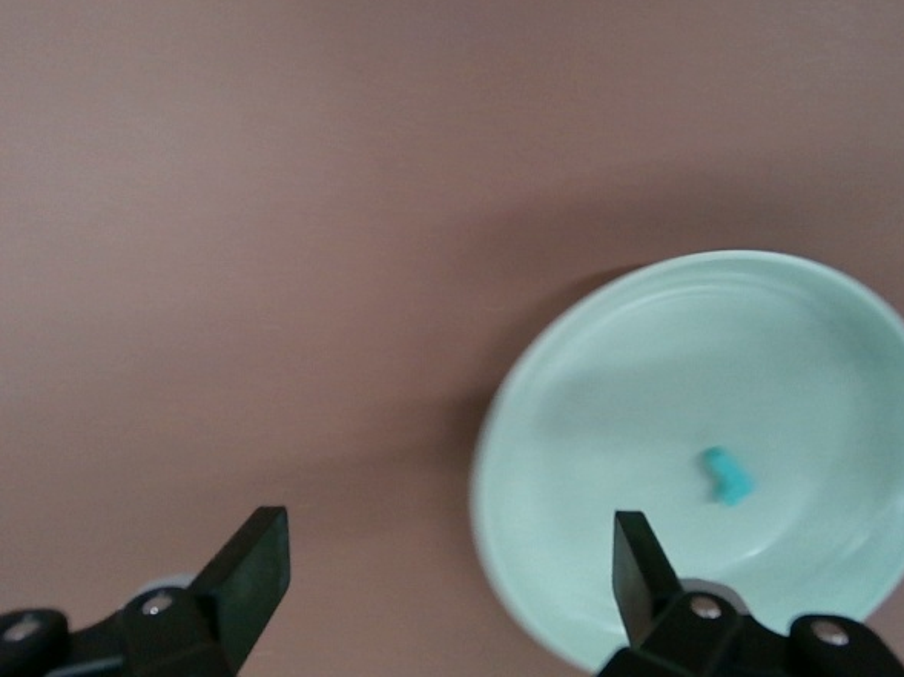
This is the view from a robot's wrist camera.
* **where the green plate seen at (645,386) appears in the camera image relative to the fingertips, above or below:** above
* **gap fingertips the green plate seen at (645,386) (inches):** 4.8
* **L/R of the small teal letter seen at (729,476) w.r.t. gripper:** right
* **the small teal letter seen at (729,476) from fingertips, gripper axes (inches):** right by 4.6, down by 1.0, forward by 3.8
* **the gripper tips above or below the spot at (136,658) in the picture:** above
